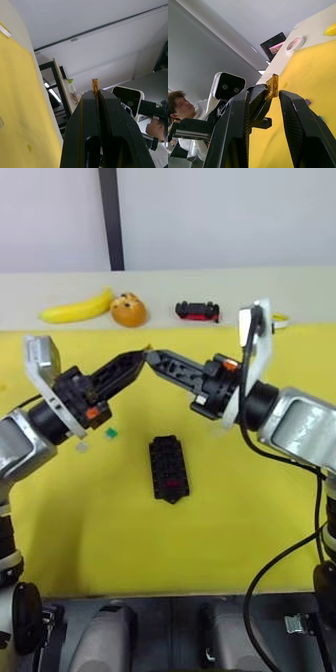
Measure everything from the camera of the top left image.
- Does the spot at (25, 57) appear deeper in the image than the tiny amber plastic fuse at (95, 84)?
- yep
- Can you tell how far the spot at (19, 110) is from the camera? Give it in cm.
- roughly 34.6cm
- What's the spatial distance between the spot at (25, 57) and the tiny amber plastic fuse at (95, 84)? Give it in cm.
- roughly 53.8cm
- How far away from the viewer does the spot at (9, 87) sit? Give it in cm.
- roughly 34.4cm
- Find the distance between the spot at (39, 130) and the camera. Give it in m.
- roughly 0.420m
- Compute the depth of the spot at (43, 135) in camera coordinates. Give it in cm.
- roughly 44.2cm
